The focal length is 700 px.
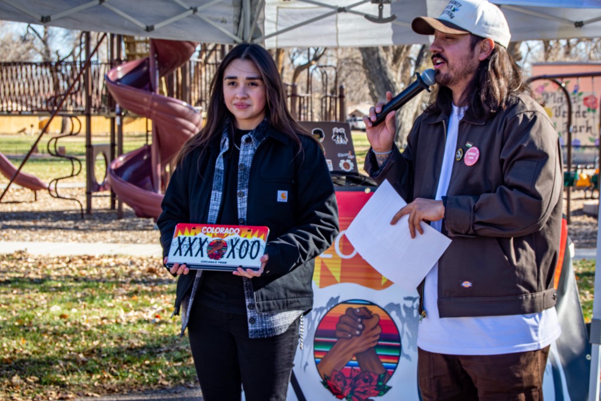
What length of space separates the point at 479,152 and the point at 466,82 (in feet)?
0.95

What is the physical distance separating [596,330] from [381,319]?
50.8 inches

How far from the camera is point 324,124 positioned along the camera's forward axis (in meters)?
6.57

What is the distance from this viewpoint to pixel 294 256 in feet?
8.81

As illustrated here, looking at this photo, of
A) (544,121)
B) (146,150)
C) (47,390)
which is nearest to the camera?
(544,121)

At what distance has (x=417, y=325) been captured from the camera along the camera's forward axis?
13.5 ft

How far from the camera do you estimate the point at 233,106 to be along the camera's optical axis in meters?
2.90

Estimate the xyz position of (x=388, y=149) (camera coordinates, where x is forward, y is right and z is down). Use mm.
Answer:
(2805, 352, -206)

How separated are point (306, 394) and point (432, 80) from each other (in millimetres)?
2234

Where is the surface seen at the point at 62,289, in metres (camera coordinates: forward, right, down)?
(7.86, -2.69, 1.01)

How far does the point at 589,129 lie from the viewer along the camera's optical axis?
15.0 metres

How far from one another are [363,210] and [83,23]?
14.9ft

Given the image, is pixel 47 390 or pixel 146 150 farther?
pixel 146 150

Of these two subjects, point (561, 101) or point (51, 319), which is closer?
point (51, 319)

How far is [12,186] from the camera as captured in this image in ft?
67.7

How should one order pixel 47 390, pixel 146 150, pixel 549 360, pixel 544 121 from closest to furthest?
pixel 544 121 < pixel 549 360 < pixel 47 390 < pixel 146 150

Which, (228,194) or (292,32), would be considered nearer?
(228,194)

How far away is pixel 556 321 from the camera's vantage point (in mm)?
2686

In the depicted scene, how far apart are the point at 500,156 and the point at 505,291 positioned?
48 cm

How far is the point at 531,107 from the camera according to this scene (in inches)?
98.2

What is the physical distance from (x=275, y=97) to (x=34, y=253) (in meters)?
8.12

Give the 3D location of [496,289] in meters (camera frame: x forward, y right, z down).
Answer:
(2.47, 0.69, 0.32)

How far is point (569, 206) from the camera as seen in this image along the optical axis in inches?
487
